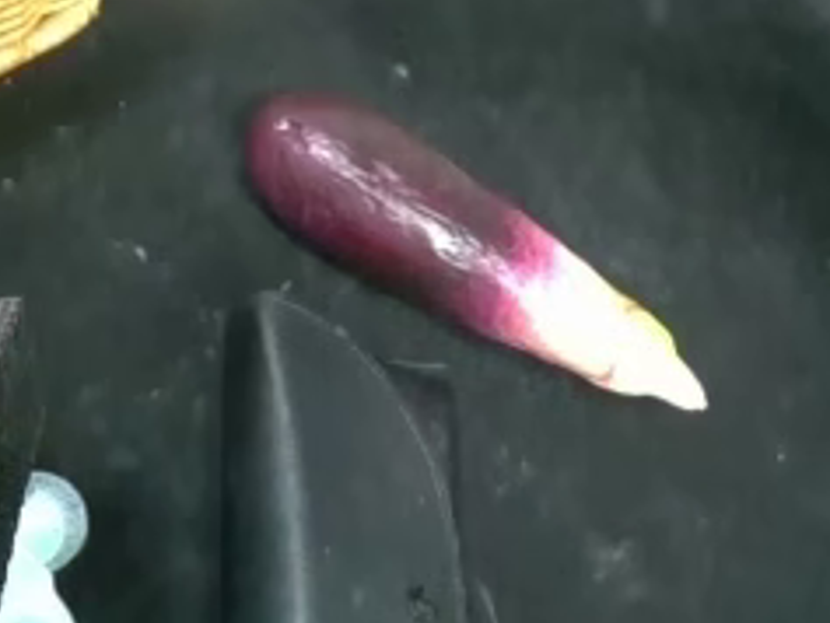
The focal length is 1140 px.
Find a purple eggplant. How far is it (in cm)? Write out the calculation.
Location: (365, 190)
Edges: (252, 134), (677, 355)
Size in the image = sqrt((677 - 252)^2 + (355 - 134)^2) = 479 px
Physical size: about 15.4 cm
Distance from the camera = focal length * physical size / size in the image = 1140 * 15.4 / 479 = 36.7 cm
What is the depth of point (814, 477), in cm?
38.5
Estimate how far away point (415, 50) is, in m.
0.413
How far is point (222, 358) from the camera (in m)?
0.343
